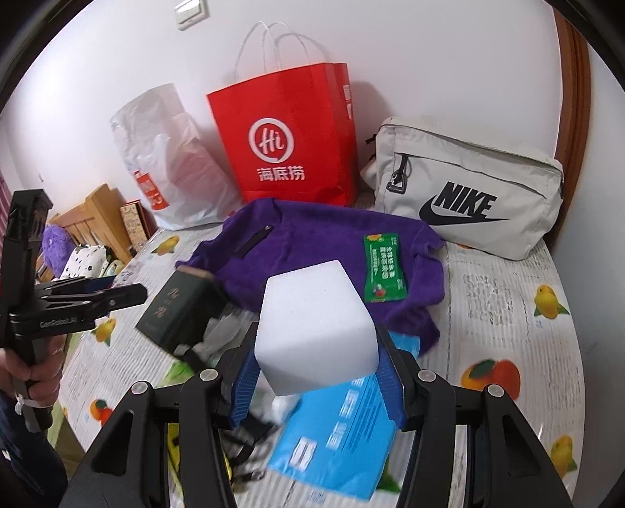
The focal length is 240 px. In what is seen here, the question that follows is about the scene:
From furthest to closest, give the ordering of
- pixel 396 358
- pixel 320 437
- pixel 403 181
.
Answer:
pixel 403 181 → pixel 320 437 → pixel 396 358

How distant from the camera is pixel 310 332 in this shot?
0.317 feet

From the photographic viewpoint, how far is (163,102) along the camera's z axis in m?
0.32

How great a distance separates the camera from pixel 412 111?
1.256 feet

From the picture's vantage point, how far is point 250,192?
1.584 ft

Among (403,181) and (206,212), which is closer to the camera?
(403,181)

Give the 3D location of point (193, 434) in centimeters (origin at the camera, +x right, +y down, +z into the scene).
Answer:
(-3.1, 4.6, 4.4)

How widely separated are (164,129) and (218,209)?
0.21 m

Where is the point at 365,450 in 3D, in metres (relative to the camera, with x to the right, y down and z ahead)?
(0.039, 0.144, 0.133)

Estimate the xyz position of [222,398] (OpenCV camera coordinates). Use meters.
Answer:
(-0.029, 0.046, 0.064)

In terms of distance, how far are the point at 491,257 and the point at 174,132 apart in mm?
596

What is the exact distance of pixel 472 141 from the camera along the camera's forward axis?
0.892 feet

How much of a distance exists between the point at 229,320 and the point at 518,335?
37.5cm

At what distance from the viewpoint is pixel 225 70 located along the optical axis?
400 millimetres

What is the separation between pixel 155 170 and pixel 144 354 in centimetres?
33.1

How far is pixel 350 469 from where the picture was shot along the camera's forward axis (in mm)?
124

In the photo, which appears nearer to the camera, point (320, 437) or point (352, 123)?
point (320, 437)

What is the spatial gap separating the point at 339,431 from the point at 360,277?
0.21 meters

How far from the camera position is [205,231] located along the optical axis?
0.50 meters

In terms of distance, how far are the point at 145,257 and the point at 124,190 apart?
0.52 meters

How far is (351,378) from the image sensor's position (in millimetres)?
100

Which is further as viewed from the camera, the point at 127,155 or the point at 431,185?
the point at 127,155

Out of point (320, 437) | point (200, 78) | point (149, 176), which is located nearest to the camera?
point (320, 437)
